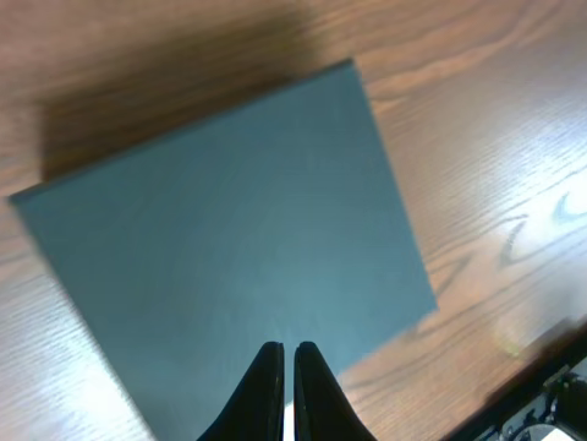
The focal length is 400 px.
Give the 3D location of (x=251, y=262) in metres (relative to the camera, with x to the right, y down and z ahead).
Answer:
(-0.025, 0.025, 0.235)

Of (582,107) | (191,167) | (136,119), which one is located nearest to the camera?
(191,167)

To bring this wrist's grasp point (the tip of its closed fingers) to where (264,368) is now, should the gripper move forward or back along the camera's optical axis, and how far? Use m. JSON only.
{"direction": "back", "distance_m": 0.018}

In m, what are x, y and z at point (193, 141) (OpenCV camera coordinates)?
(-0.053, -0.042, 0.212)

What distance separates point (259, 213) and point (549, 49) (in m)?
0.380

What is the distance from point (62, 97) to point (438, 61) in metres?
0.309

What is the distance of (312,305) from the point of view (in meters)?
0.257

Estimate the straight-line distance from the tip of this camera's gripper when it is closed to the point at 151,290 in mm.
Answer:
142

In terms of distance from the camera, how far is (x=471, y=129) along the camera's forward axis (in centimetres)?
39.2

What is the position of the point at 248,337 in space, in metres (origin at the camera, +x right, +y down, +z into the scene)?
(-0.028, 0.072, 0.244)

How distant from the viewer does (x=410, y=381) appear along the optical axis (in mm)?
426

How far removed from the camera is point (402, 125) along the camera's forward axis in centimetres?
36.0

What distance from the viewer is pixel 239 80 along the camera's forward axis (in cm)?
29.7

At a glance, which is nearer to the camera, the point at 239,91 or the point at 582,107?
the point at 239,91

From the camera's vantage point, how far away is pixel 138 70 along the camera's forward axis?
27.0 cm

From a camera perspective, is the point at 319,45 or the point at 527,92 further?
the point at 527,92

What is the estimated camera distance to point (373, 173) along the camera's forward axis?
0.837ft

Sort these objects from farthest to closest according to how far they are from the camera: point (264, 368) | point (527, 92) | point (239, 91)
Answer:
1. point (527, 92)
2. point (239, 91)
3. point (264, 368)

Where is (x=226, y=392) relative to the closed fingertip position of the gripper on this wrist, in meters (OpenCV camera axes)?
(-0.039, 0.074, 0.152)

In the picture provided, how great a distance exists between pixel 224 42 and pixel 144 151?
128mm

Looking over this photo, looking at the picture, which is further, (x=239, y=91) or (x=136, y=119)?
(x=239, y=91)

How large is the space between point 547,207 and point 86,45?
483 mm

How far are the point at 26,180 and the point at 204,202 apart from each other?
0.133 meters

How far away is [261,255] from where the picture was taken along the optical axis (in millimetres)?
236

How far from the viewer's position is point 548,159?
444mm

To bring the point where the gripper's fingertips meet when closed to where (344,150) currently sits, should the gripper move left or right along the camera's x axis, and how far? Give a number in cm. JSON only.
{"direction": "right", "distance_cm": 3.3}

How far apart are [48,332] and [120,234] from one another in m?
0.134
